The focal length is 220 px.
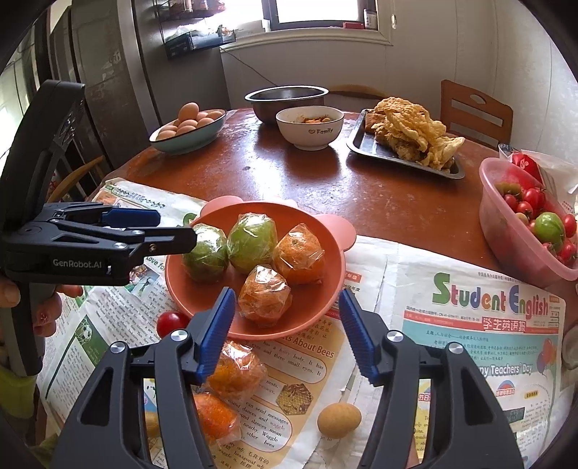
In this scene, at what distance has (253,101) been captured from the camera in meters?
0.386

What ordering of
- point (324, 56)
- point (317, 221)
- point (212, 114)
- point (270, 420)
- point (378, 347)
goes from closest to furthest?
point (378, 347), point (270, 420), point (317, 221), point (212, 114), point (324, 56)

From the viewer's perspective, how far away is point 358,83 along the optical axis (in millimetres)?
864

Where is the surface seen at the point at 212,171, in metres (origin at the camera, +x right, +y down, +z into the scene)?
(-0.118, -0.106, 0.330)

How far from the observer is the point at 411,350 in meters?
0.062

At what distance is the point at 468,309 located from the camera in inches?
5.43

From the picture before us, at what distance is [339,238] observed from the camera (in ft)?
0.590

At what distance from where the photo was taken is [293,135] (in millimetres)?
316

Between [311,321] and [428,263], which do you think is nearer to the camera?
[311,321]

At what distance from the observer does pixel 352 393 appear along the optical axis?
11.9 centimetres

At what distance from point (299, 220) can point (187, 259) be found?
105mm

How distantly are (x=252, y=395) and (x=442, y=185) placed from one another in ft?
1.124

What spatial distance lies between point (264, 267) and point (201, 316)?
78mm

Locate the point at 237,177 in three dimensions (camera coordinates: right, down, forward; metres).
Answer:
(-0.071, -0.087, 0.307)

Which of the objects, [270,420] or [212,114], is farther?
[212,114]

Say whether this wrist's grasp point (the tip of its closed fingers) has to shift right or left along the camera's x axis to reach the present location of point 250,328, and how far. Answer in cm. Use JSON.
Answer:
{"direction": "left", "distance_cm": 2.7}

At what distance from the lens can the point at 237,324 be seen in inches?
6.02

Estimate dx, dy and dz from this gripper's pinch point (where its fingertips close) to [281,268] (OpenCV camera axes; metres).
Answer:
(-0.005, -0.014, 0.030)

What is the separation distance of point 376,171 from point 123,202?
1.341 feet

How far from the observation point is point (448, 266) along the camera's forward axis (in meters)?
0.167

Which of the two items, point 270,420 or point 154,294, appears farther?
point 154,294

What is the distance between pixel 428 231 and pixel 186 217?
282 mm

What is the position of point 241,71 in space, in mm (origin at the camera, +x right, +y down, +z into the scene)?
(-245, -910, 939)

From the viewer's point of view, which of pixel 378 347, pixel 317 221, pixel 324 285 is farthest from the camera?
pixel 317 221

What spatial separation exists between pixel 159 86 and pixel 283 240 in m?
0.893

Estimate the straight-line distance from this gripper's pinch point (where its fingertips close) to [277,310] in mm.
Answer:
19

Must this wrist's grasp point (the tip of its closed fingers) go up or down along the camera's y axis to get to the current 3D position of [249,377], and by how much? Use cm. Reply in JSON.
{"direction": "down", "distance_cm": 4.6}
